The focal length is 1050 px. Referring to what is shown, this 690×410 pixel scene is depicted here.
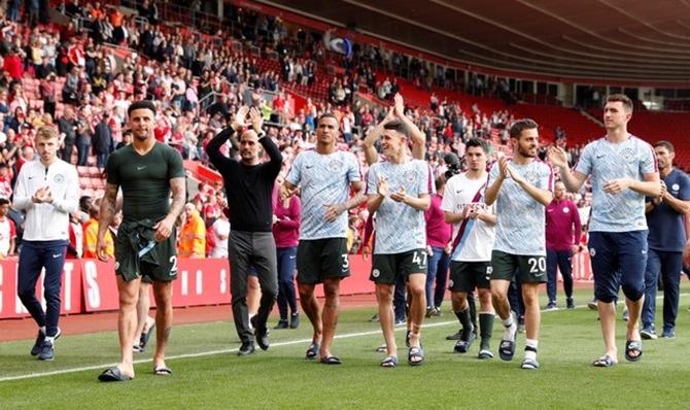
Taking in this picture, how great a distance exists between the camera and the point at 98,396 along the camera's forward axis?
23.6 feet

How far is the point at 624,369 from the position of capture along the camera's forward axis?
870 cm

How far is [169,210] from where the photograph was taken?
8.30 meters

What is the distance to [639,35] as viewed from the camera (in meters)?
51.1

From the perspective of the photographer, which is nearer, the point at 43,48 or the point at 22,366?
the point at 22,366

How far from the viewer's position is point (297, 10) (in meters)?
43.4

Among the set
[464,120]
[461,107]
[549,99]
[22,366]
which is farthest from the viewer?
[549,99]

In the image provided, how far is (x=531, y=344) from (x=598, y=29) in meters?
42.8

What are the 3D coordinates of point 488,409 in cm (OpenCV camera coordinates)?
(90, 128, 658)

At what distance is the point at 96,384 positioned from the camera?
7.79 meters

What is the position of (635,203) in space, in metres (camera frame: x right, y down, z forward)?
(2.48, -0.01, 9.01)

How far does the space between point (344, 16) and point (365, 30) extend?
2.30 metres

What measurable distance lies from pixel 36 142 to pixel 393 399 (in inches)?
185

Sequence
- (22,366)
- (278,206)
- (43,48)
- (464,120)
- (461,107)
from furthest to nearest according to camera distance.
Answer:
(461,107) > (464,120) > (43,48) > (278,206) > (22,366)

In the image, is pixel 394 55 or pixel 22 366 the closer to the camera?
pixel 22 366

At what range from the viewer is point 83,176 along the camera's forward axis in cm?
2048

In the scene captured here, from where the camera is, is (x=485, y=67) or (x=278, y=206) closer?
(x=278, y=206)

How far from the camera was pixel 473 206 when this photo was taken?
10.1 meters

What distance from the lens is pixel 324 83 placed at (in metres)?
40.3

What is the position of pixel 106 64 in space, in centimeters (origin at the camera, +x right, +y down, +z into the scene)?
(-541, -319, 2392)

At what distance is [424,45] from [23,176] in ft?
142

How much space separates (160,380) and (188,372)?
0.60 m

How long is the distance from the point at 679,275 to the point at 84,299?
845 cm
